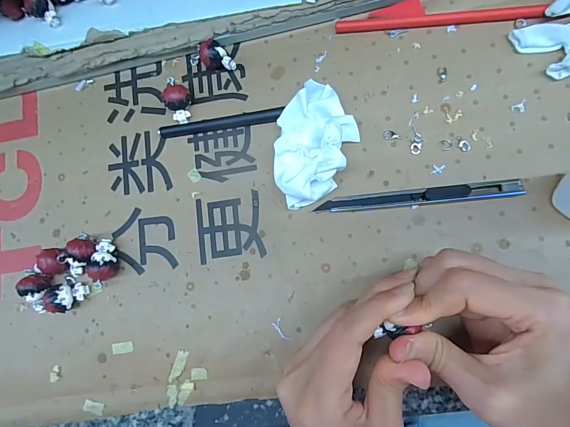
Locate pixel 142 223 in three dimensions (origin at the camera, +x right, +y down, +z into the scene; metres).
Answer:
(-0.109, 0.008, 0.272)

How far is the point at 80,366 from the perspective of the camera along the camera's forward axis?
263mm

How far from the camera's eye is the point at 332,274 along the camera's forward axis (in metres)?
0.246

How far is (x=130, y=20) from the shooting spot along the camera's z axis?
27.5 cm

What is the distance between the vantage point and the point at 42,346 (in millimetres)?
269

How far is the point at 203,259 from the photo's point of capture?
10.28 inches

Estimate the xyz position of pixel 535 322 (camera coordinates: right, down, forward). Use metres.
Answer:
(0.114, 0.049, 0.162)

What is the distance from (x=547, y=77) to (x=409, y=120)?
0.095 meters

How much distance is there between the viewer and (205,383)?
25.0 centimetres

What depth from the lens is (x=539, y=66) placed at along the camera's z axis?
0.807ft

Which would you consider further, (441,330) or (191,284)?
(191,284)

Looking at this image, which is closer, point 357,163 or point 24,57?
point 357,163

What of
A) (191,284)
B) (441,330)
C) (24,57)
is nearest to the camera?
(441,330)

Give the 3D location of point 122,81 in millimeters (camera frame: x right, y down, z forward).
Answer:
(-134, -108, 293)

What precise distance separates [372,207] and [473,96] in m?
0.106

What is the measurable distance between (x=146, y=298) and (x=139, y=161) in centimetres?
10.6

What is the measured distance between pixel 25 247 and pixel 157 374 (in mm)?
148

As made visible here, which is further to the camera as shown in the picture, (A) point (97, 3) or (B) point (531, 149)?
(A) point (97, 3)

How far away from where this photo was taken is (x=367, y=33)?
0.269m

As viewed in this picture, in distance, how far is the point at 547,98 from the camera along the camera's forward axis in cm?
24.3

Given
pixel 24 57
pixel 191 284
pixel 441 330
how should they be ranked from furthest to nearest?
pixel 24 57
pixel 191 284
pixel 441 330

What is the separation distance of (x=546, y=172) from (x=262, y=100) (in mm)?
203

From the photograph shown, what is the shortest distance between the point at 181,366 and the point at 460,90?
10.95 inches
